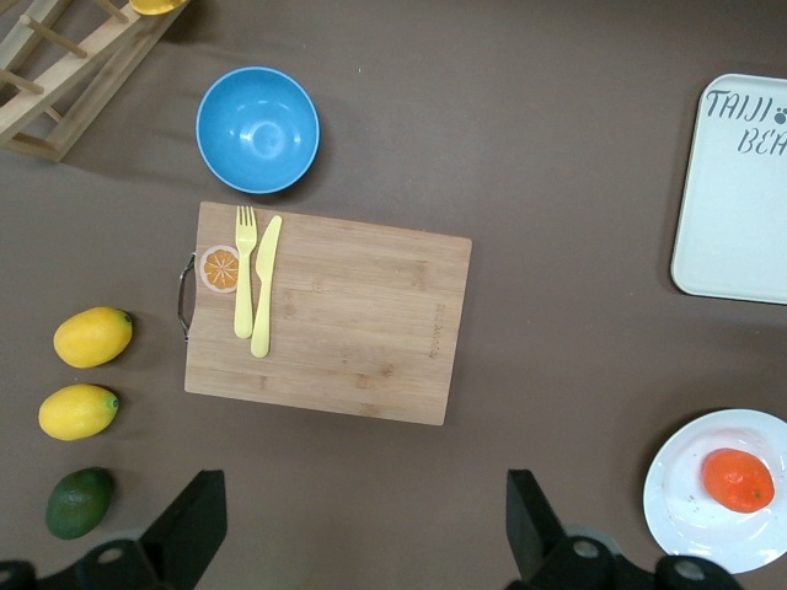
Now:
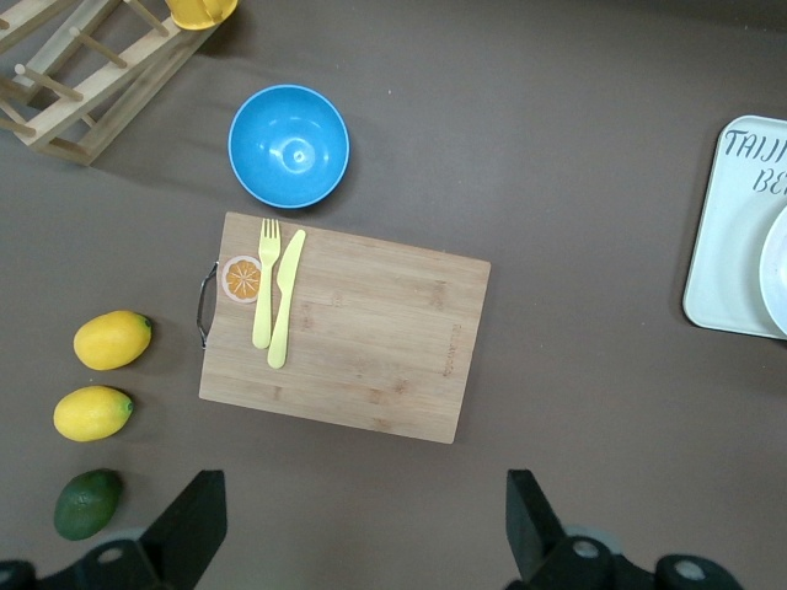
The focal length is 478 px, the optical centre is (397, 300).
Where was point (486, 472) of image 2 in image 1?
[479, 453]
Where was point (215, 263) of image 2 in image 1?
[193, 254]
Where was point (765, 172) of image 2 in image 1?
[749, 132]
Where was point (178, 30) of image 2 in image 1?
[138, 16]
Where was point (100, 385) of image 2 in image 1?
[84, 383]
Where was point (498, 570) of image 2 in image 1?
[496, 551]
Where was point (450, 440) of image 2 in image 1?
[440, 422]
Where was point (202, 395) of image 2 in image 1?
[187, 388]
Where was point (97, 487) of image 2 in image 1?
[87, 485]
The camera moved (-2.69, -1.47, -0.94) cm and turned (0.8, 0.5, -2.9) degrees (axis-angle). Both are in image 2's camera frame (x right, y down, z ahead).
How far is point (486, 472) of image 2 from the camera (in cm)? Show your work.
Match in image 1: (479, 453)
Lens distortion: small
Without the rotation = (479, 453) rotated by (-0.8, -0.5, 2.9) degrees = (467, 464)
Shift in x = 467 − 486 = -19 px
Pixels from centre = 467 − 397 = 70 px
Depth = (focal length × move right − pixels from centre × move ahead) / shift = (478 × (-2.69) − 70 × (-0.94)) / (-19) = (-1285.82 − (-65.8)) / (-19) = -1220.02 / (-19) = 64.2 cm
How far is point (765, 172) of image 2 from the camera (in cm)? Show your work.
Match in image 1: (749, 132)
Lens distortion: small
Without the rotation = (749, 132) rotated by (-0.8, -0.5, 2.9) degrees = (749, 158)
Shift in x = 749 − 765 = -16 px
Pixels from centre = 749 − 397 = 352 px
Depth = (focal length × move right − pixels from centre × move ahead) / shift = (478 × (-2.69) − 352 × (-0.94)) / (-16) = (-1285.82 − (-330.88)) / (-16) = -954.94 / (-16) = 59.7 cm
